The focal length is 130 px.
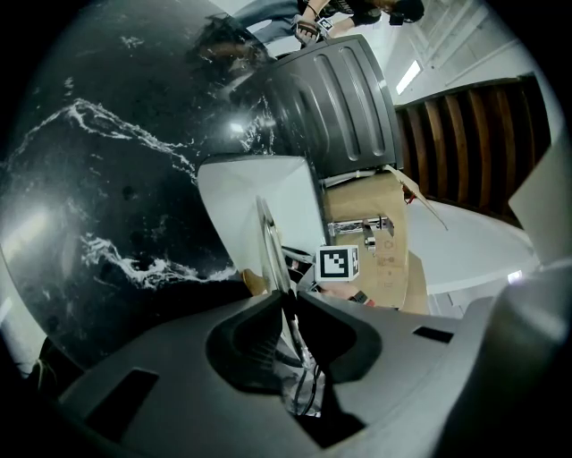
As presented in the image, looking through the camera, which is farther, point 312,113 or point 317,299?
point 312,113

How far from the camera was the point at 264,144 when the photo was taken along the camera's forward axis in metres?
0.121

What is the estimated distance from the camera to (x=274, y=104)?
0.505ft

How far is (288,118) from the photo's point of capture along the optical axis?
0.193 m

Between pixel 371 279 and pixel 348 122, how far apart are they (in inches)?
23.46

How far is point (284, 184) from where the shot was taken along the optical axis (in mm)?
366

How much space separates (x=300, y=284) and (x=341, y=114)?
55.0 centimetres

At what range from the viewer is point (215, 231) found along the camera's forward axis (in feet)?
0.230

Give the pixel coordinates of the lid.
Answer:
[266,234]

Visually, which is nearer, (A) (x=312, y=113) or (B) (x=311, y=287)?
(B) (x=311, y=287)

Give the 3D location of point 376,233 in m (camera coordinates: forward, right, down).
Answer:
(0.399, 0.300, 0.021)

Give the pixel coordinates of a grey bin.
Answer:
(335, 97)

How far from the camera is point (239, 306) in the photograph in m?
0.074

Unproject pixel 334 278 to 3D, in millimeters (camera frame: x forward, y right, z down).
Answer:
(227, 87, 92)

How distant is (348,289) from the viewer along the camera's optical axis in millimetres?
233

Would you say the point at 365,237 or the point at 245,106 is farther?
the point at 365,237

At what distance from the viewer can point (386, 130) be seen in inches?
13.46

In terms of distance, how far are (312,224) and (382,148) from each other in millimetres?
389

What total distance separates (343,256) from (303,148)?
220 mm
